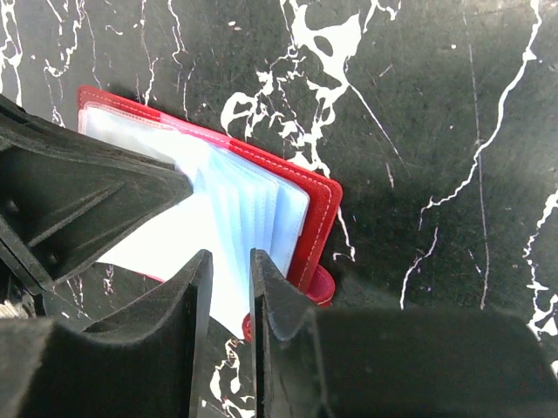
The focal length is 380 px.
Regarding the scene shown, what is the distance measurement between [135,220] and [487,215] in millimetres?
148

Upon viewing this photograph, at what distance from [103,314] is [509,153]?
0.978 ft

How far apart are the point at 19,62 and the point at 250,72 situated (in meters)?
0.188

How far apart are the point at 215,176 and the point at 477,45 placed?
109 mm

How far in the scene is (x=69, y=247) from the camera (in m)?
0.165

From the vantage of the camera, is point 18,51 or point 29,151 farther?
point 18,51

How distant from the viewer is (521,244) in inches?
5.31

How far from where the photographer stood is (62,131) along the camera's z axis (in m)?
0.158

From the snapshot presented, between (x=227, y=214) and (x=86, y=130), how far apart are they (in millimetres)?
95

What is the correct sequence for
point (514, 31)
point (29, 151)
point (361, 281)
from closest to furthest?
point (514, 31)
point (29, 151)
point (361, 281)

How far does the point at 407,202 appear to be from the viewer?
0.149 m

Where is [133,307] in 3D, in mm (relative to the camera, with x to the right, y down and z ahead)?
(-34, 23, 84)

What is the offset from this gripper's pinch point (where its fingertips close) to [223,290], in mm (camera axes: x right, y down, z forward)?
(-9, 23, 44)

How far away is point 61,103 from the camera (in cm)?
23.4

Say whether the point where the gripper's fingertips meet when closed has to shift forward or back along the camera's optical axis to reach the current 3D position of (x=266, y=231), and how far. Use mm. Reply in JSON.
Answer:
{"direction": "forward", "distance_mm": 20}

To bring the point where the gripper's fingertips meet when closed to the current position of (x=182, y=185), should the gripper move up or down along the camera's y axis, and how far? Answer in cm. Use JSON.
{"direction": "up", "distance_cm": 3.1}

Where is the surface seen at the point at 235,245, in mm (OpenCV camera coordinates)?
(-21, 17, 176)

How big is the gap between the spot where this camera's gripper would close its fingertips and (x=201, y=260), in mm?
18

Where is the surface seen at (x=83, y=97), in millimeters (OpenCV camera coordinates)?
(-116, -66, 214)

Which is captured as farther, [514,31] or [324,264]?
[324,264]

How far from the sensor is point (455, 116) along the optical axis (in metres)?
0.131

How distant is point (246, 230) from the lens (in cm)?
17.1

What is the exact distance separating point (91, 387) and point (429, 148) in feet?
0.421

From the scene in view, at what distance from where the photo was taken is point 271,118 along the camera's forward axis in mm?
165

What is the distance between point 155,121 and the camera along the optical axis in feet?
0.624

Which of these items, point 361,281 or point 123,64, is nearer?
point 361,281

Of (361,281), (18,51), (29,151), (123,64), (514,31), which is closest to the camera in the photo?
(514,31)
